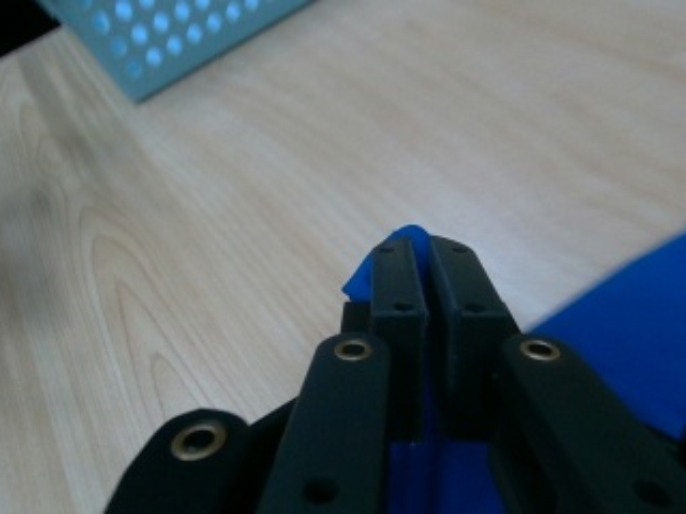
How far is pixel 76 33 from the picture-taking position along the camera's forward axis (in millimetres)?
279

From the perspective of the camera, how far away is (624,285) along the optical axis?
0.159 m

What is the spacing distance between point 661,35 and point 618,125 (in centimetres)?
7.4

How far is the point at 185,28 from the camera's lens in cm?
30.5

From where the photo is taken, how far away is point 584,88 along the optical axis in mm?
226

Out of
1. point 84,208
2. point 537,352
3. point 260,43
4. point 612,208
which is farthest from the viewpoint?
point 260,43

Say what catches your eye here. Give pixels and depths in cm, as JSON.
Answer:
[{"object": "basket", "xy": [176, 35], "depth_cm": 30.5}]

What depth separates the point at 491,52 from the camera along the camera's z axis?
26.0 centimetres

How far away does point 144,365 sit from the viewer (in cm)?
19.9

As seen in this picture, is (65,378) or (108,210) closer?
(65,378)

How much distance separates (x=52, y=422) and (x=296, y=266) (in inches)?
4.57

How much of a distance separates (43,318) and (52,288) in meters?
0.017

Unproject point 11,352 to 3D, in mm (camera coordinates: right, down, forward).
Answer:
(-151, 44, 221)

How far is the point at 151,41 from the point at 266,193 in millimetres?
144

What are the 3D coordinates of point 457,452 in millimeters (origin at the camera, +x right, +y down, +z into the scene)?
(33, 56, 131)

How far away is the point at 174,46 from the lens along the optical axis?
307 mm

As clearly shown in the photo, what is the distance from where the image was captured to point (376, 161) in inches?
9.18

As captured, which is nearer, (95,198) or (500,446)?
(500,446)
